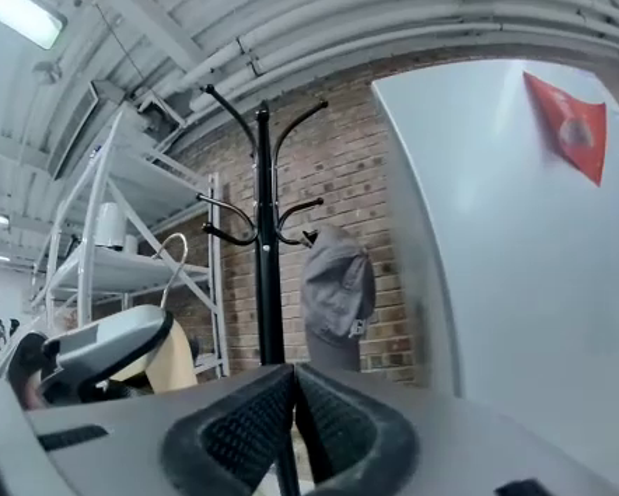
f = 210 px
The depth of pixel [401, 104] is 26.0 cm.
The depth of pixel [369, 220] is 87.8 cm.
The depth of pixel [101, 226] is 65.6 cm.
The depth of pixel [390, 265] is 81.4 cm.
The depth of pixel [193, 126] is 146.6 cm.
